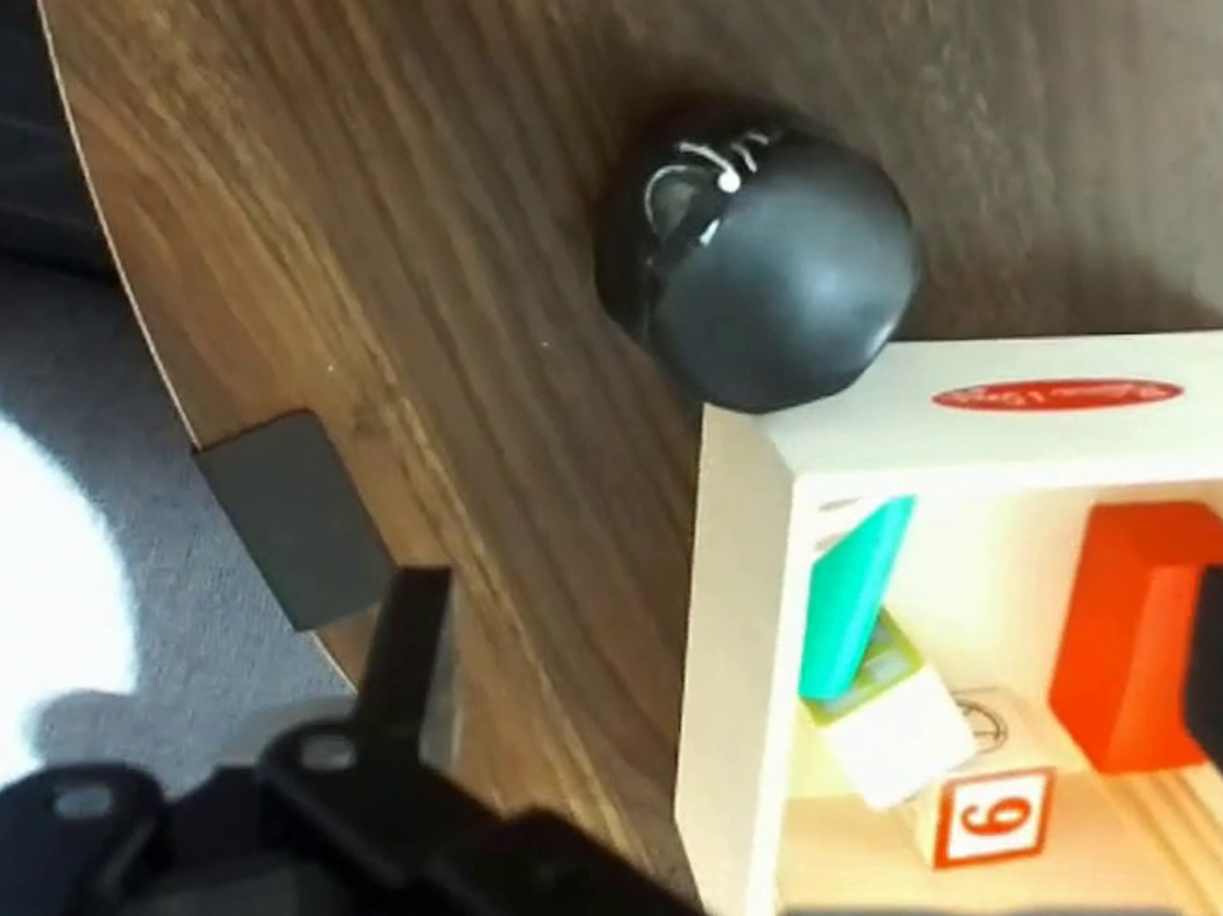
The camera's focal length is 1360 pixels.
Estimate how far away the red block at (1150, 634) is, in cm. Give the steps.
True span ~ 6.6 cm
Opposite edges: (1116, 772), (1184, 501)
Apparent span = sqrt((1184 - 1116)**2 + (772 - 501)**2) = 279 px
Distance from the camera = focal length * true span / apparent span = 1360 * 6.6 / 279 = 32.2 cm
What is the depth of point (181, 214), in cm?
26.4
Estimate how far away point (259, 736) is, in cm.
101.4
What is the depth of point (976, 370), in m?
0.288
